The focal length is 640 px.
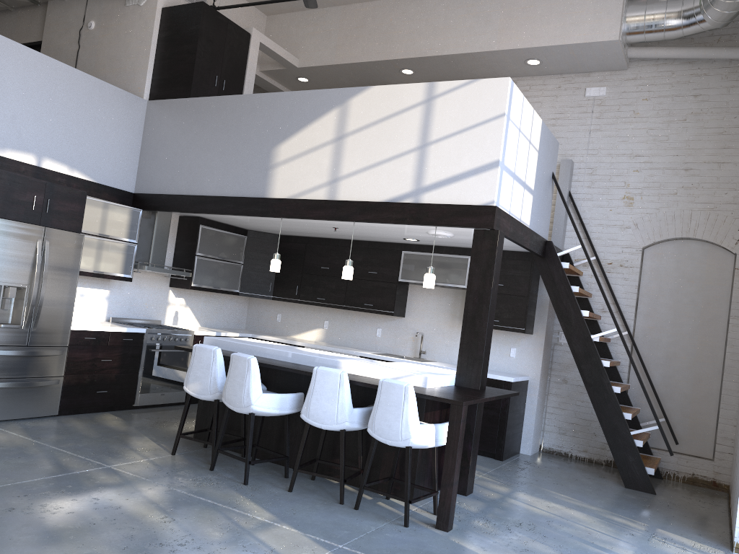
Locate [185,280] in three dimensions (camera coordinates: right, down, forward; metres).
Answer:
(-2.29, -0.08, 7.94)

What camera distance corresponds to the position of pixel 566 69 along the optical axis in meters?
7.77

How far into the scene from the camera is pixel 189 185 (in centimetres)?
704

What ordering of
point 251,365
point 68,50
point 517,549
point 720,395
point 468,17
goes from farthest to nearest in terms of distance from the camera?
point 68,50
point 468,17
point 720,395
point 251,365
point 517,549

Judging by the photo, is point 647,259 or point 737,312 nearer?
point 737,312

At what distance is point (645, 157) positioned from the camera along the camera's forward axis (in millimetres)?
7370

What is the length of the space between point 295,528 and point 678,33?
6.34 metres

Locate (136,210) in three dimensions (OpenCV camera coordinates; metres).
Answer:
(-2.58, -0.84, 7.07)

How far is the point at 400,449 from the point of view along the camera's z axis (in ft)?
15.8

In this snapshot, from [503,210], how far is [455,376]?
147 centimetres

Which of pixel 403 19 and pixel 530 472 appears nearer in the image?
pixel 530 472

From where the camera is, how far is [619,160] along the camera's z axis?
24.6 feet

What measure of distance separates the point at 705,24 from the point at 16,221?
699 centimetres

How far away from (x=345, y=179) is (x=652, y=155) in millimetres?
3729

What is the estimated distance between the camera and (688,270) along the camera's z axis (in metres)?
7.11

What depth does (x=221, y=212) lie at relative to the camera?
674 cm

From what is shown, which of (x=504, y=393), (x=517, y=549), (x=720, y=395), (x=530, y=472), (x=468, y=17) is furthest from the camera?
(x=468, y=17)

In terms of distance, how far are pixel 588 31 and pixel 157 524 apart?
642 centimetres

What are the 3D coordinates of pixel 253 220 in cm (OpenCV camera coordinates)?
(-138, -79, 762)

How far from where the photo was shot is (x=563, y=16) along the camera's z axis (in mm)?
7141

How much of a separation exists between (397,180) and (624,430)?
3328mm

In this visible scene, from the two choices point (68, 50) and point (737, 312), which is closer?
point (737, 312)

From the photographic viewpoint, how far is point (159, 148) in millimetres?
7313
